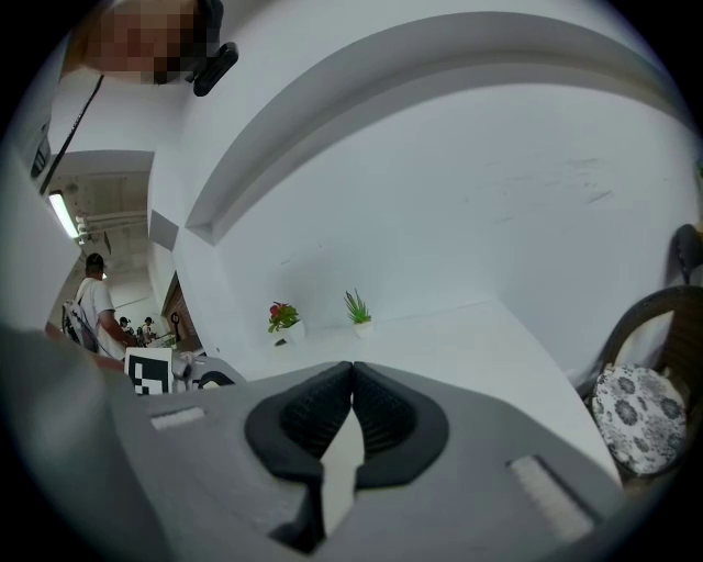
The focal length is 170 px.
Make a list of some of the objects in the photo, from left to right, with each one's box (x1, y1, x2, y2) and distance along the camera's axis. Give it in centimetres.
1. green potted plant: [268, 302, 305, 344]; 53.7 cm
2. green potted plant: [345, 289, 373, 339]; 43.7 cm

